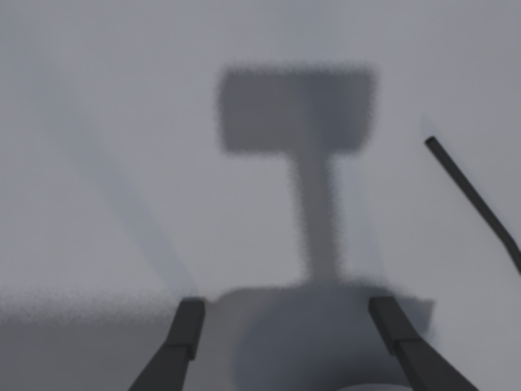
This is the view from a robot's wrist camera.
Along its own axes, the gripper should go toward the surface at (502,5) by 0.063 metres to the right and 0.108 metres up.
For the fingertips to be even with the surface at (502,5), the arm must advance 0.005 metres.
